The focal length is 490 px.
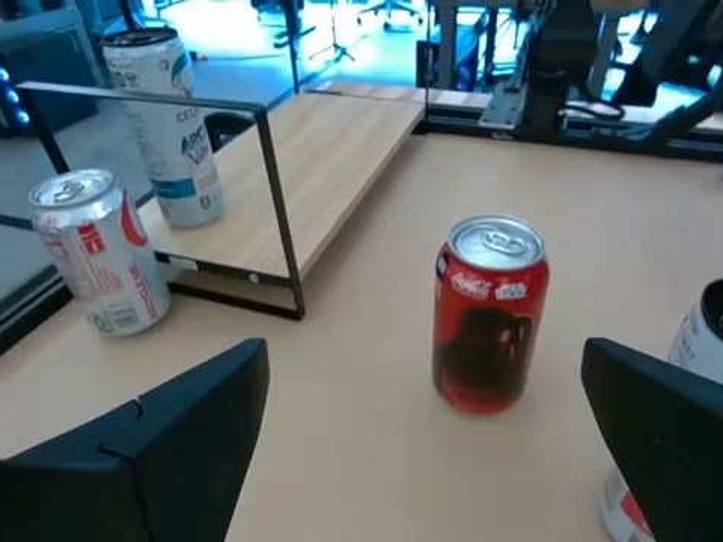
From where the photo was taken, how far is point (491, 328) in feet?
0.92

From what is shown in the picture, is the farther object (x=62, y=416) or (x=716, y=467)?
(x=62, y=416)

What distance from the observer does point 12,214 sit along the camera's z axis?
2643mm

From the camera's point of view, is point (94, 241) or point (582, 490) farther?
point (94, 241)

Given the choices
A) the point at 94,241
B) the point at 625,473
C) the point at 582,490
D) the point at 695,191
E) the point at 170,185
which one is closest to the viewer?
the point at 625,473

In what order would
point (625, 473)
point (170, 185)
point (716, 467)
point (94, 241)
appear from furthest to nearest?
point (170, 185) > point (94, 241) > point (625, 473) > point (716, 467)

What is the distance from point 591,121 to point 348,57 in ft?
11.06

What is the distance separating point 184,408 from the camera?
7.3cm

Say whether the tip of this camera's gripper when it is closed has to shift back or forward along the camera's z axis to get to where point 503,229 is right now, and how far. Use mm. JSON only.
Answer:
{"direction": "forward", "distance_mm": 183}

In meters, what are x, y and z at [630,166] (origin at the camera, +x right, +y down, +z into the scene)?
(0.359, -0.140, 0.636)

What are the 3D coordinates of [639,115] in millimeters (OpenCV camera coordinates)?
(413, -232, 707)

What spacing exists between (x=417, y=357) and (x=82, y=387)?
0.854ft

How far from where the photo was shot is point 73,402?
369 mm

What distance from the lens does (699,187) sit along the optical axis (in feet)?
1.92

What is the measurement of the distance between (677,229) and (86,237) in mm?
559

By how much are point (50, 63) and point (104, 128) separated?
1.632 feet

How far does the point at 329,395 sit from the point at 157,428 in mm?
303

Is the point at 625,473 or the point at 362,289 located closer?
the point at 625,473

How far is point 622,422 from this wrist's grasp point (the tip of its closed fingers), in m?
0.04

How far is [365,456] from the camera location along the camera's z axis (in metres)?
0.32

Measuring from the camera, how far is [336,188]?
510 mm

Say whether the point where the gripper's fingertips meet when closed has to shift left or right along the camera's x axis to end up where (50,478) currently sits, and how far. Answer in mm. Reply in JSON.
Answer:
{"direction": "left", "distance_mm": 45}

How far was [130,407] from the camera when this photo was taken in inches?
2.93

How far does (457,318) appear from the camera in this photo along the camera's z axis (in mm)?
286

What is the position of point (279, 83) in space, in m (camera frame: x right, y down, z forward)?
(-0.606, -1.393, 3.664)

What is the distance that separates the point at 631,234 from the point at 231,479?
0.53 meters

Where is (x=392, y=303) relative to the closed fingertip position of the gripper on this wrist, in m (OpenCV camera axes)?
(0.014, 0.009, 0.332)
